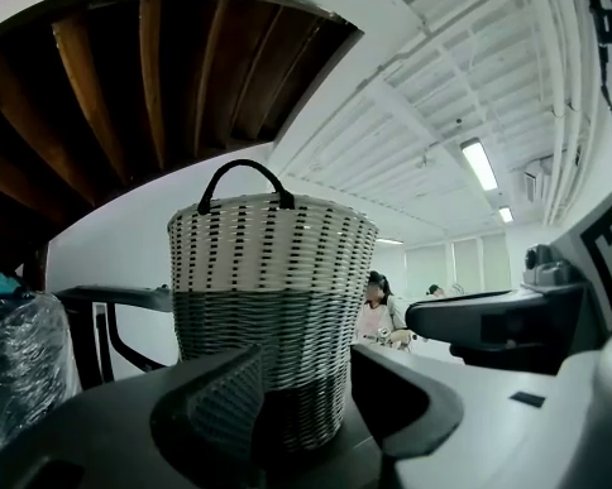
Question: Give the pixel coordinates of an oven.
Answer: I can't tell, because I don't see any oven.

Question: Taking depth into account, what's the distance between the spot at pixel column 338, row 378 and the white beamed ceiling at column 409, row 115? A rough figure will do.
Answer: Just about 6 ft.

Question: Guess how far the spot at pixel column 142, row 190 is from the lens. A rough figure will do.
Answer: I'd say 4 ft.

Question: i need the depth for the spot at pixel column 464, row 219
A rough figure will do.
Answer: Maybe 12 ft.

